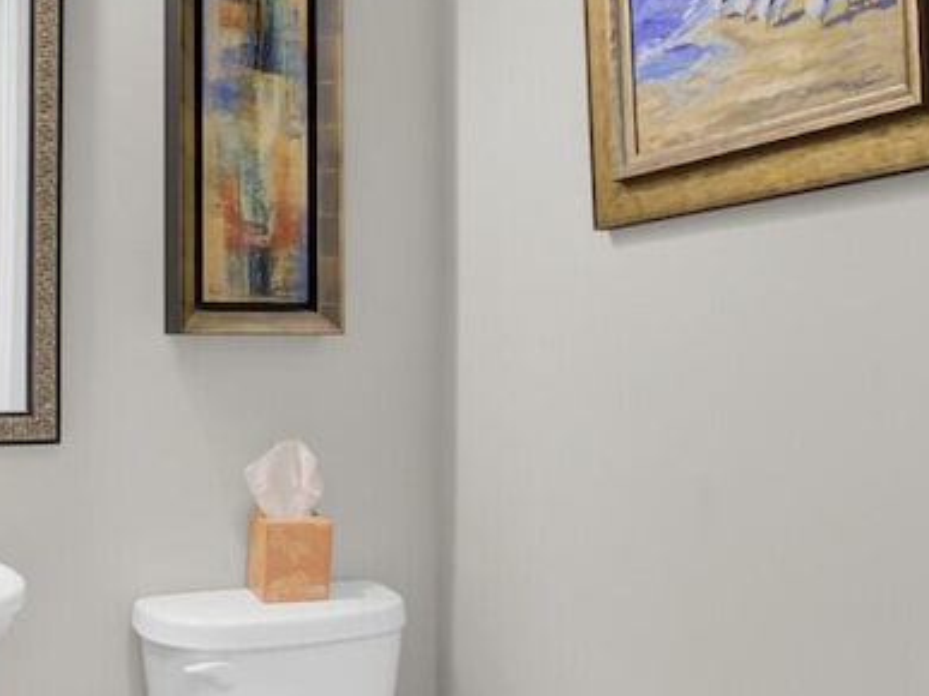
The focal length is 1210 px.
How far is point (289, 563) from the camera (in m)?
1.879
